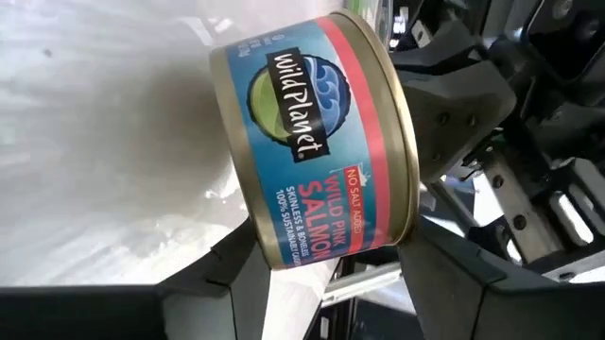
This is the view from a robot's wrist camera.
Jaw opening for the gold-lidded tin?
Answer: Roughly 4.3 cm
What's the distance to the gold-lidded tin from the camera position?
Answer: Roughly 7.0 cm
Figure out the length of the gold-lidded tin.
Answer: Roughly 6.4 cm
